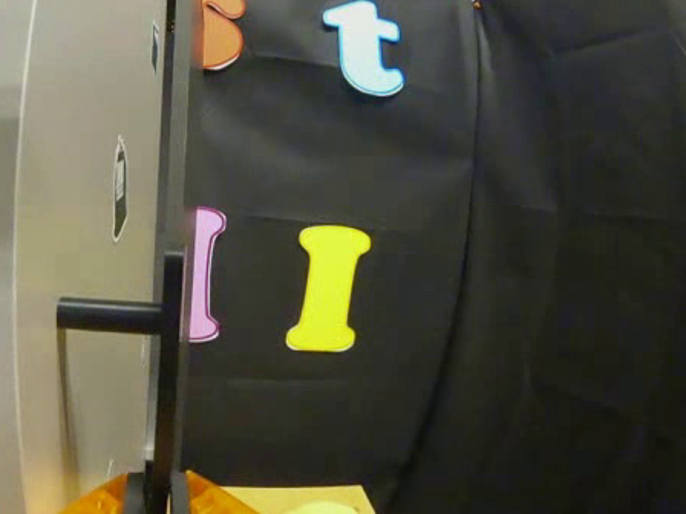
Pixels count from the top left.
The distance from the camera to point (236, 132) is 34.1 inches.
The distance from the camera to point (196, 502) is 4.3 inches.
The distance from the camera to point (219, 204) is 33.9 inches.
